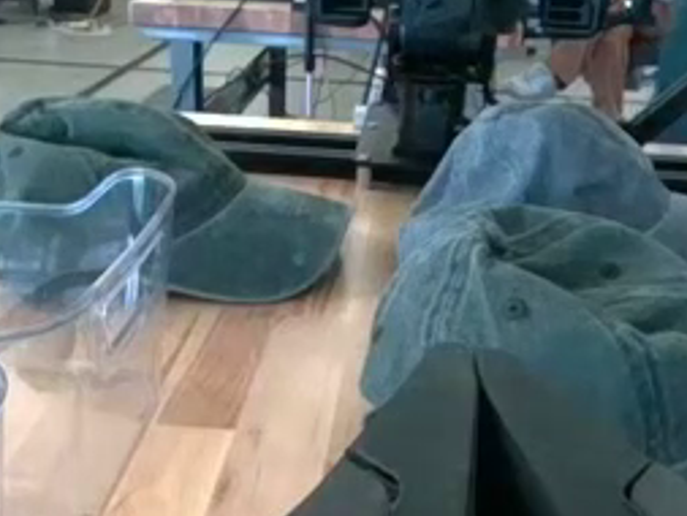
The z-distance from the camera to the point at <655, 188> is 57.8 cm.
The point at <617, 148> lies at a distance from the point at <319, 256> of about 20.8 cm.
Measured in 3D, the distance from the point at <655, 188> to the point at <487, 131> is 12.2 cm.
In the real scene, the point at <547, 118> and the point at <357, 308> are separated by 16.8 cm, point to point.
The distance between the lens and the point at <547, 118> is 54.1 cm.
From the lens, the point at <617, 148> is about 56.1 cm away.
In this image, the depth of the point at <487, 131> is roughly 56.6 cm.
The point at <357, 308> sits 55.4 cm from the camera.
